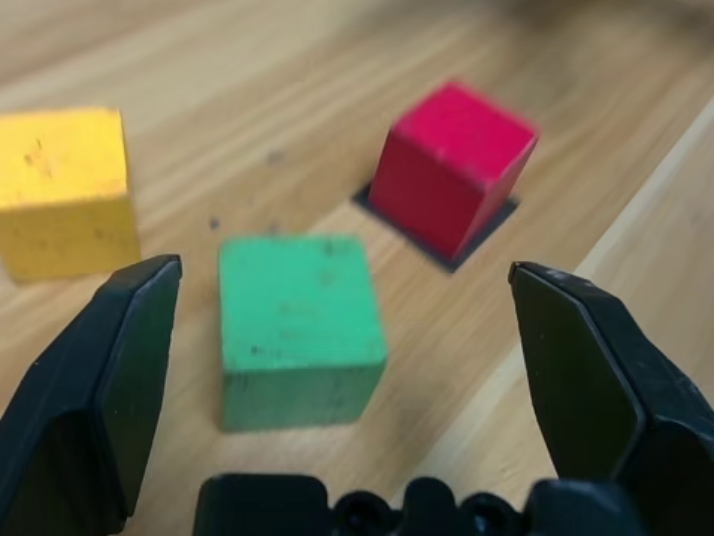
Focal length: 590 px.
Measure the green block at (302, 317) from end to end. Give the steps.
Physical size ≈ 5.1 cm
Edge pixels: (301, 238), (305, 424)
Size in pixels = √((305 − 301)² + (424 − 238)²) = 186 px
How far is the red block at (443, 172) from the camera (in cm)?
20.7
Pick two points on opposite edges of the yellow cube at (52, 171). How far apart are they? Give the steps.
Physical size ≈ 4.9 cm
Edge pixels: (46, 113), (65, 275)
Size in pixels = √((65 − 46)² + (275 − 113)²) = 163 px
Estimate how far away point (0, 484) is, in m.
0.066
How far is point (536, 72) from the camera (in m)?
0.293
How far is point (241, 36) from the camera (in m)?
0.282
